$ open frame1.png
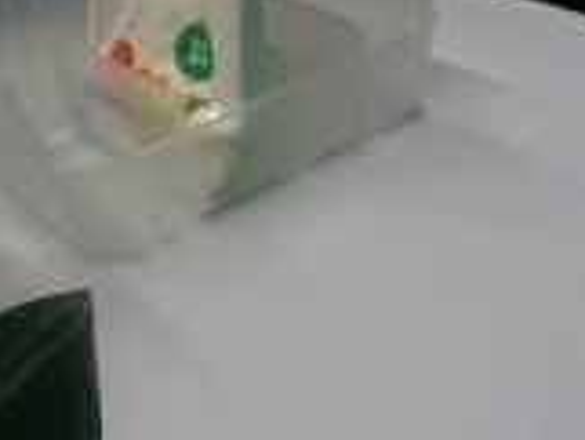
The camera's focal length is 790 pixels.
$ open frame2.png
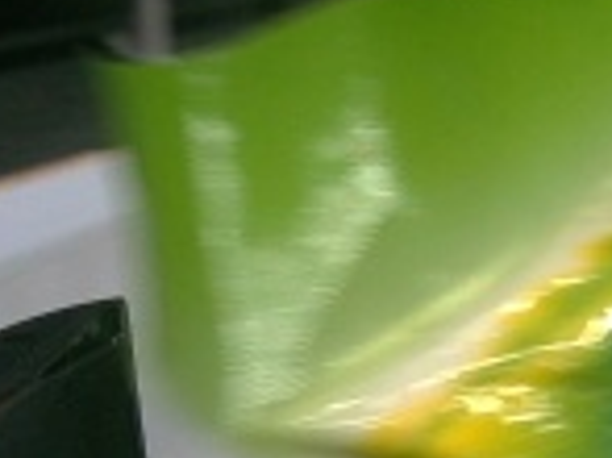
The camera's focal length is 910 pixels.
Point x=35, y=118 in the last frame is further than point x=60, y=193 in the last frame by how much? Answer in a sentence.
The offset in depth of point x=35, y=118 in the last frame relative to point x=60, y=193 in the last frame is 141.6 cm.
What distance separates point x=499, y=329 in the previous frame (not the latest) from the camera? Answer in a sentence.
The range from the camera to point x=499, y=329 in the previous frame (not the latest) is 29.8 cm.
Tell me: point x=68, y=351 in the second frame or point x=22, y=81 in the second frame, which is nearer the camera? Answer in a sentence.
Depth-wise, of point x=68, y=351 in the second frame and point x=22, y=81 in the second frame, the nearer is point x=68, y=351 in the second frame.
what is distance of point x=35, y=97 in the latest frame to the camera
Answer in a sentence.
Seen from the camera, point x=35, y=97 in the latest frame lies at a depth of 187.8 cm.
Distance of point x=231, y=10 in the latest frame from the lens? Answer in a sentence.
From where the picture was taken, point x=231, y=10 in the latest frame is about 230.1 cm away.
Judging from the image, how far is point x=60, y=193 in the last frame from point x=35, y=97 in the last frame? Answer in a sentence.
The Euclidean distance from point x=60, y=193 in the last frame to point x=35, y=97 in the last frame measures 155.5 cm.
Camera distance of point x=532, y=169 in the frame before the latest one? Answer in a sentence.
The range from the camera to point x=532, y=169 in the frame before the latest one is 39.3 cm.
